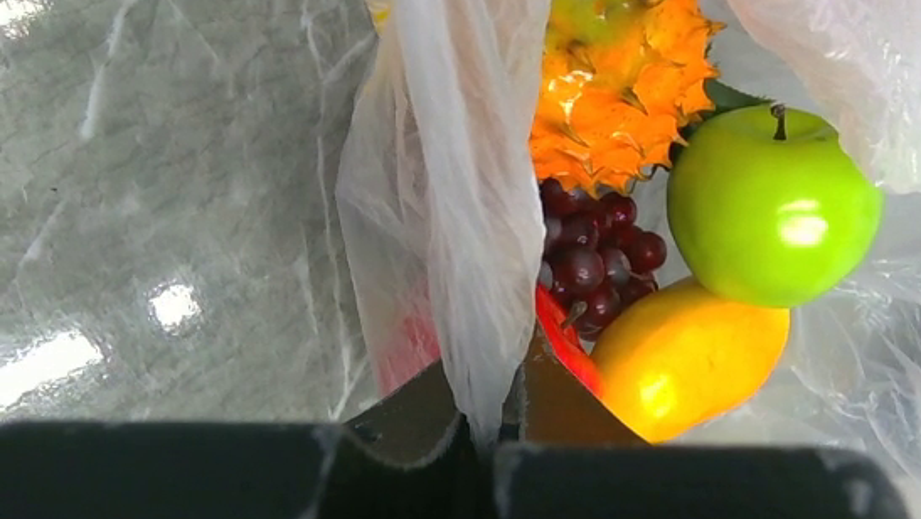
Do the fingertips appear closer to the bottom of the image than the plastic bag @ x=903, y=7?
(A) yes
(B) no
(A)
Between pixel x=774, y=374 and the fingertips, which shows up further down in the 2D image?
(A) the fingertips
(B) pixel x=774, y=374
(B)
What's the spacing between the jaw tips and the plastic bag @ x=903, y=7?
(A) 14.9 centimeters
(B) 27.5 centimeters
(A)
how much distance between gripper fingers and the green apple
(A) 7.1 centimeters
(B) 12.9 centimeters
(B)
